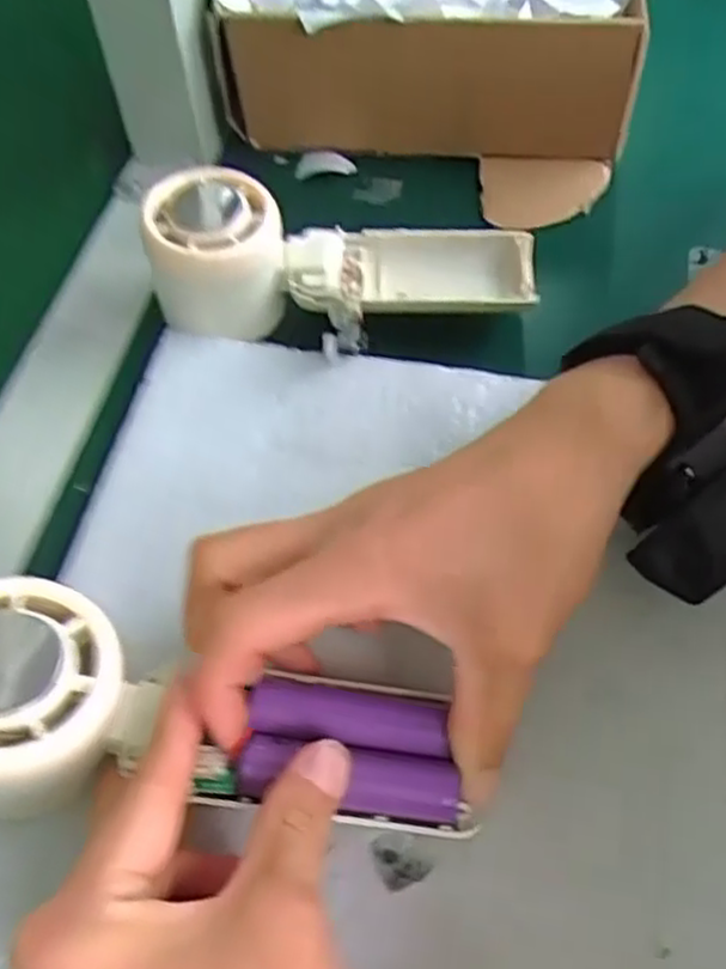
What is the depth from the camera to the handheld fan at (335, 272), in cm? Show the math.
Opposite edges: (144, 246), (537, 290)
Physical span parallel to the image plane ≈ 16.8 cm
Apparent span = √((537 - 144)² + (290 - 246)²) = 395 px
Focal length ≈ 850 px
Depth = focal length · physical span / apparent span = 850 · 16.8 / 395 = 36.2 cm
